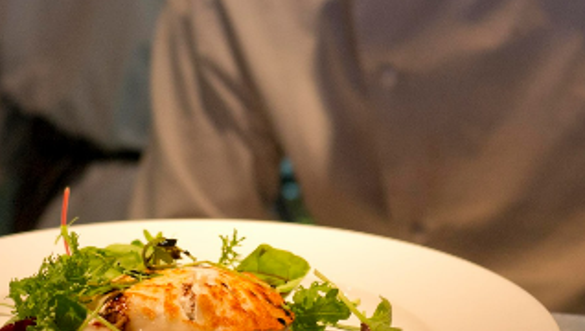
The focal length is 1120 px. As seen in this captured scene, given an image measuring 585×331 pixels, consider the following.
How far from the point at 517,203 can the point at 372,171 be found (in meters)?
0.20

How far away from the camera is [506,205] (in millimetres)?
1521

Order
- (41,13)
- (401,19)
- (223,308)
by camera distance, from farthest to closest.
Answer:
(41,13) → (401,19) → (223,308)

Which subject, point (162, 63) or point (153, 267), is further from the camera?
point (162, 63)

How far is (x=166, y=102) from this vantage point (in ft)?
5.33

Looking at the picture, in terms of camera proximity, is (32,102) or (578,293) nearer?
(578,293)

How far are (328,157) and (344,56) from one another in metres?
0.14

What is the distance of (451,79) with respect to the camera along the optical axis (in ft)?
4.93

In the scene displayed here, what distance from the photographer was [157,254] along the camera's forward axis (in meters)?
0.76

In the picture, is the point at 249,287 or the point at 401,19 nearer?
the point at 249,287

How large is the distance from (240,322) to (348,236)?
0.21 metres

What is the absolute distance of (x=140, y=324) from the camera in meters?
0.65

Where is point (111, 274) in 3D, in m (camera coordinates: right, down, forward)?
(-0.12, 0.07, 0.74)

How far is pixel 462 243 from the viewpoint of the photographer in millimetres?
1571

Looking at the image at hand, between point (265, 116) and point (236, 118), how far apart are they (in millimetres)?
45

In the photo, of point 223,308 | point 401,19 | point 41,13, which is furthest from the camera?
point 41,13

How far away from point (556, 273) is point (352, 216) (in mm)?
282

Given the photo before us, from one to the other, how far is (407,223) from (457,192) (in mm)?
84

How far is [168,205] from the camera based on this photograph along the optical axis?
1.59m

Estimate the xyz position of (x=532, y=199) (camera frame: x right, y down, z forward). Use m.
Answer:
(0.32, 0.04, 1.52)

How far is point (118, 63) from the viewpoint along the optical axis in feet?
8.21

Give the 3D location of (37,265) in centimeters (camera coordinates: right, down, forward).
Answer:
(-18, 7, 79)

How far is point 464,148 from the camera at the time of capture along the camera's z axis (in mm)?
1516
